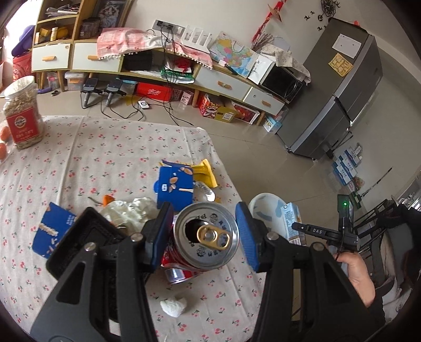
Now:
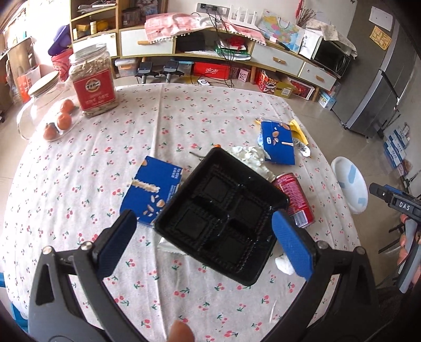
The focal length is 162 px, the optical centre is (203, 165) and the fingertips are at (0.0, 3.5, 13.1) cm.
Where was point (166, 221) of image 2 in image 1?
[57, 263]
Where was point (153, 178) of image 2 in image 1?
[53, 223]
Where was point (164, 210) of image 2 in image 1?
[50, 257]
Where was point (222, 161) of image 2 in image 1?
[97, 218]
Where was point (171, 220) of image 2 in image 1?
[62, 262]
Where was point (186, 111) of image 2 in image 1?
[95, 151]
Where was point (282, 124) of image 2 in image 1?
[184, 168]
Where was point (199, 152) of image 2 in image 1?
[96, 198]
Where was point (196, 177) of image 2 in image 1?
[74, 232]
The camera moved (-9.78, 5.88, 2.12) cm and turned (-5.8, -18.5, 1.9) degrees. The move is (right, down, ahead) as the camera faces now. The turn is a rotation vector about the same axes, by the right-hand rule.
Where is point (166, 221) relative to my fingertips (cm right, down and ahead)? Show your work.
Match in image 1: (57, 263)
Lens distortion: too large to triangulate
Depth ≈ 15.1 cm
Right of the camera ≈ -3.7 cm
Down from the camera ≈ 5.6 cm
Offset = (right, down, depth) − fingertips = (-3.7, 5.6, 15.1) − (0.0, 3.5, 13.1) = (-3.7, 2.1, 2.0) cm
Between the fingers? no
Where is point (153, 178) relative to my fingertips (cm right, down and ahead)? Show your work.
Match in image 1: (53, 223)
Lens distortion: too large to triangulate
Depth ≈ 20.4 cm
Right of the camera ≈ -6.5 cm
Down from the camera ≈ 1.7 cm
Offset = (right, down, depth) − fingertips = (-6.5, 1.7, 20.4) − (0.0, 3.5, 13.1) = (-6.5, -1.8, 7.3) cm
Between the fingers? no
